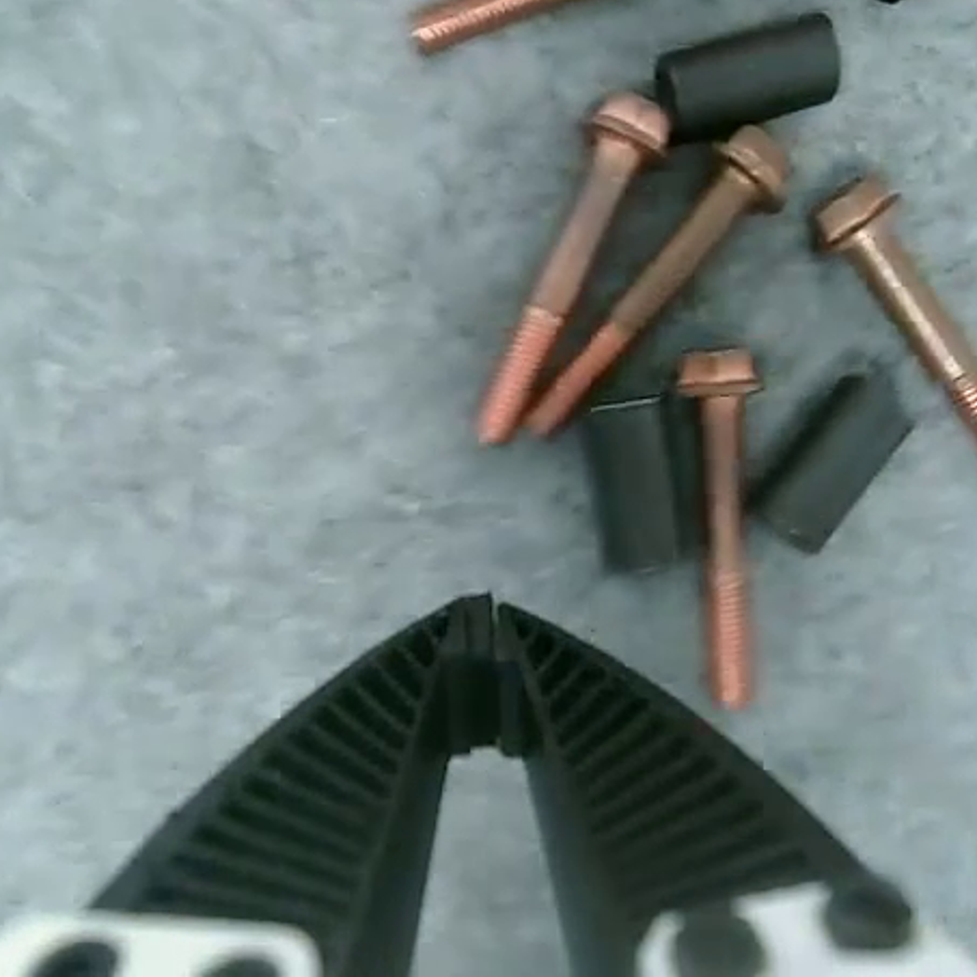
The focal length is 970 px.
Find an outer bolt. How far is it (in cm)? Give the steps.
Location: (721, 378)
Edges: (719, 352), (719, 704)
Span in pixels = 704 - 352 = 352 px
True span ≈ 7.4 cm
Distance = focal length · true span / span in pixels = 970 · 7.4 / 352 = 20.4 cm
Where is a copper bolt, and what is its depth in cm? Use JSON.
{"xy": [850, 221], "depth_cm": 19.4}
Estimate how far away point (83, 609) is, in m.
0.20
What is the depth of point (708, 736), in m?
0.10
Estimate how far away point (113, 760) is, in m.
0.20
